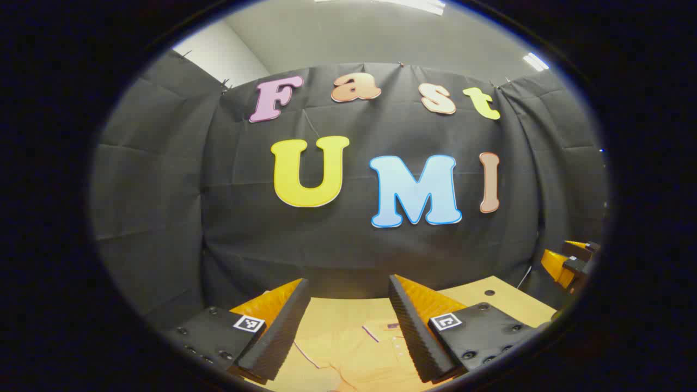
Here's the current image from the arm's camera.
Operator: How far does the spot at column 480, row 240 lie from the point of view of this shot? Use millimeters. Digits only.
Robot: 684
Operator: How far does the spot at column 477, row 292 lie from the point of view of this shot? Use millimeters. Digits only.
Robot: 517
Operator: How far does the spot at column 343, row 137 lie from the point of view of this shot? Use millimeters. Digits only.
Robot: 809
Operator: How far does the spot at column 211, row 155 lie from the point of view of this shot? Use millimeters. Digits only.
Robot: 845
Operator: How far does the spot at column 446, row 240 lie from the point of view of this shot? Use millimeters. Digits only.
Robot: 685
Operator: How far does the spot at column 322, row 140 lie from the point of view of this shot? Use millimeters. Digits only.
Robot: 801
